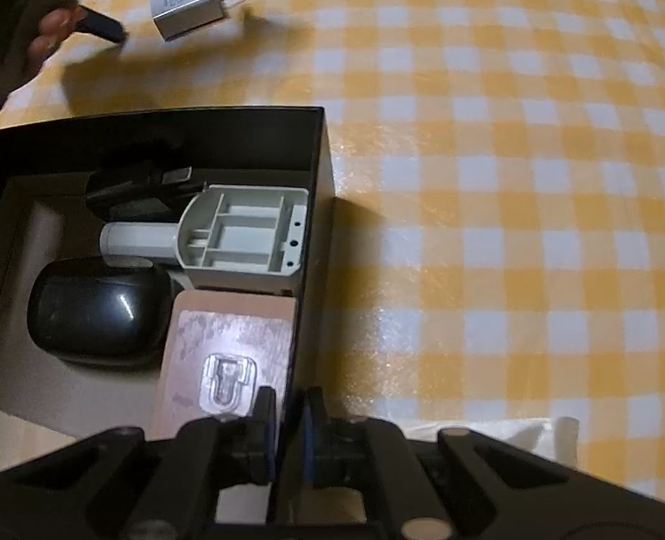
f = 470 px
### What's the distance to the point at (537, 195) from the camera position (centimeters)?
21.7 centimeters

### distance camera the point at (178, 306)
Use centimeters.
19.0 centimeters

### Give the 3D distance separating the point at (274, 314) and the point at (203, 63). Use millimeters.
197 millimeters

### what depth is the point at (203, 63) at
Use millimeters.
278 millimeters

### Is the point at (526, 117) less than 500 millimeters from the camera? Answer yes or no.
yes

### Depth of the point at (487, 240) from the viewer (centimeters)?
21.4 centimeters

